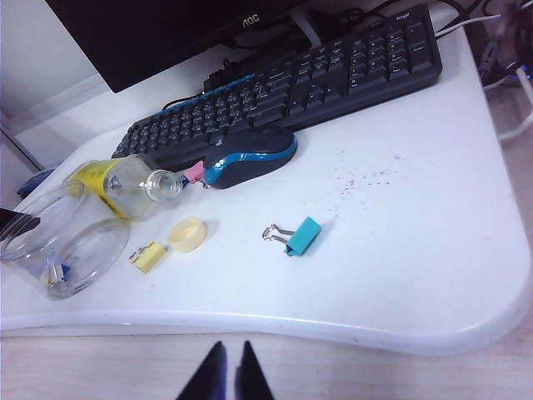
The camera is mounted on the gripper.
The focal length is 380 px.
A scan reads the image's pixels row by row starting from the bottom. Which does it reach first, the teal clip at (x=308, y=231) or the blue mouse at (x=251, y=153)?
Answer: the teal clip
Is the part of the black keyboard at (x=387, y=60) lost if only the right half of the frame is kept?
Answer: no
